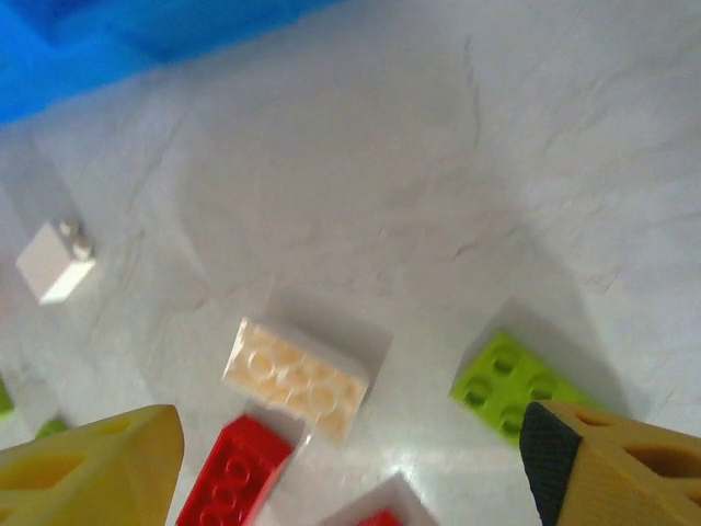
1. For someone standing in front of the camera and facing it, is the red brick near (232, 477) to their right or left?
Right.
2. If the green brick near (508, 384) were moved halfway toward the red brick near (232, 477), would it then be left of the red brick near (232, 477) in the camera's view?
No.
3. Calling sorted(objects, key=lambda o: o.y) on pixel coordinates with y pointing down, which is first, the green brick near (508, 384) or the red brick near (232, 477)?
The green brick.
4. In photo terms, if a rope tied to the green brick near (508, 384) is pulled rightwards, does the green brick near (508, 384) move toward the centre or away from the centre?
Away from the centre.
